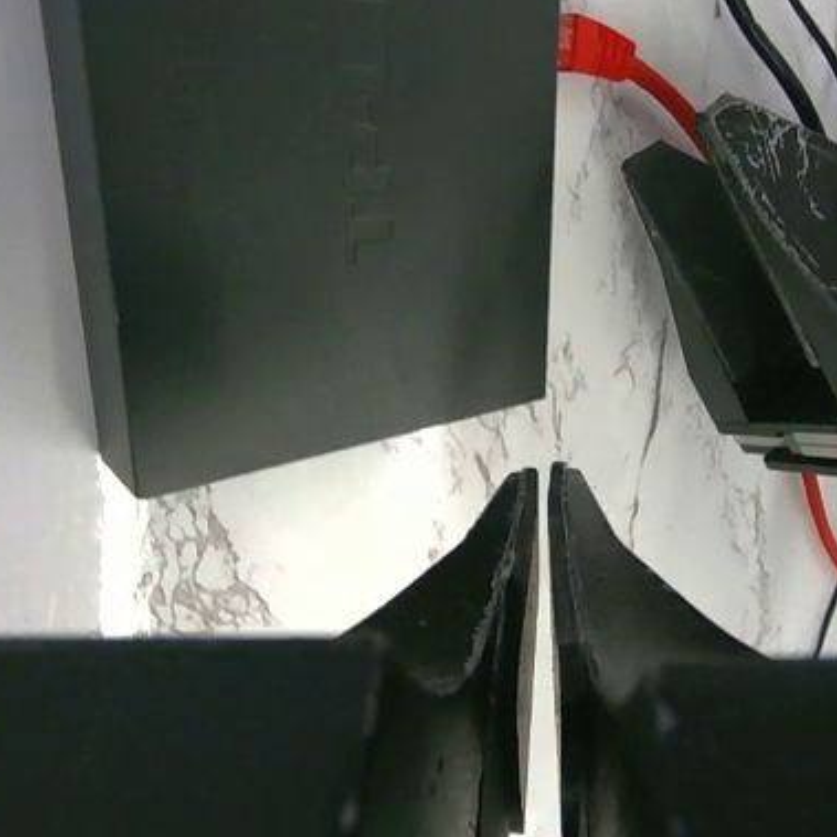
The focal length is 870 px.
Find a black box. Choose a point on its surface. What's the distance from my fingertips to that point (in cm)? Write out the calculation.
Where the fingertips would meet: at (539, 492), depth ≈ 14.9 cm
Black box: at (303, 38), depth ≈ 15.6 cm
Ahead = object depth - fingertip depth = 15.6 - 14.9 = 0.7 cm
Right of the fingertips ≈ -4.3 cm
Down from the fingertips ≈ -8.1 cm
Distance = sqrt(ahead^2 + right^2 + down^2) = sqrt(0.7^2 + (-4.3)^2 + (-8.1)^2) = 9.2 cm
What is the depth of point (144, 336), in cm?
15.1
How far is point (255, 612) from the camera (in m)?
0.209
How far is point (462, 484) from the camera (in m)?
0.243
